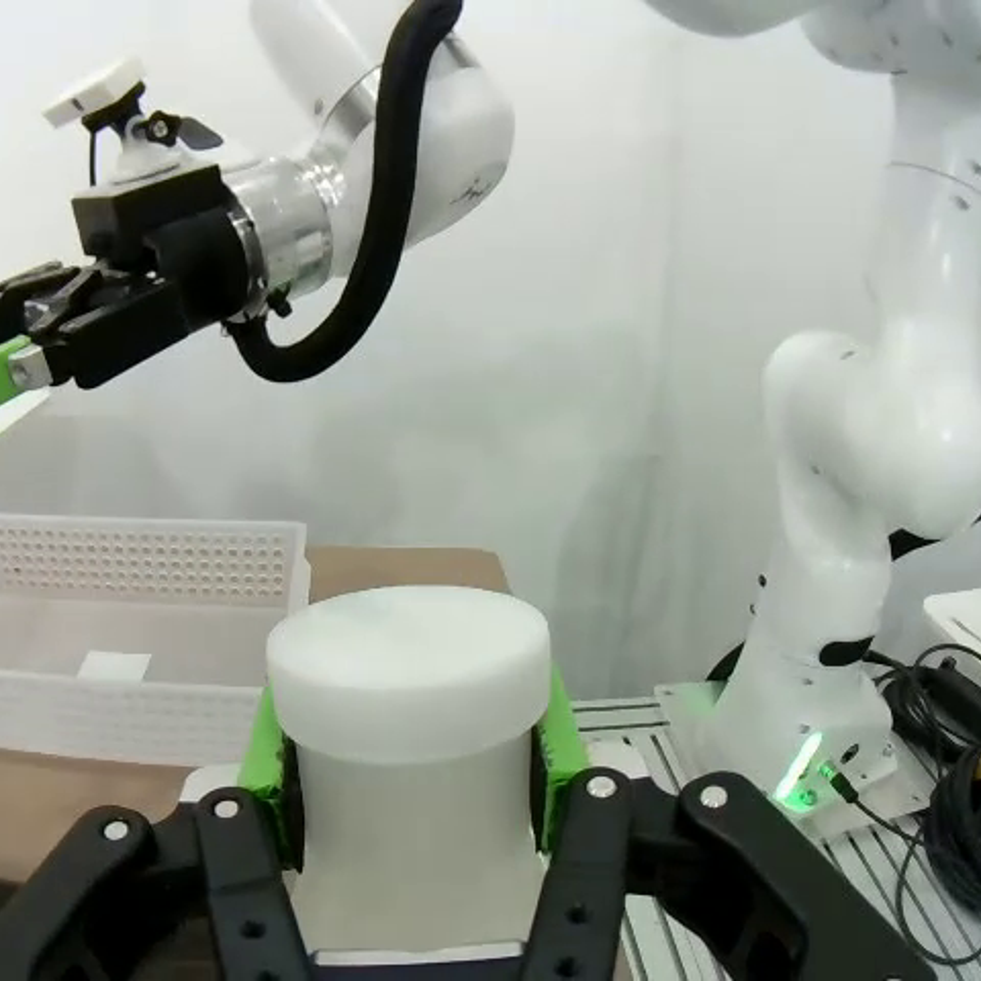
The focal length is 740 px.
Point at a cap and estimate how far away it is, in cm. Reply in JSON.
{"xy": [405, 673], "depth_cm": 10.9}
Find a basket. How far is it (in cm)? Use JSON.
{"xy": [95, 638], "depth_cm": 54.8}
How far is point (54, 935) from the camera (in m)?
0.075
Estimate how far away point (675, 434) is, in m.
1.426
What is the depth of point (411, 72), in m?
0.289
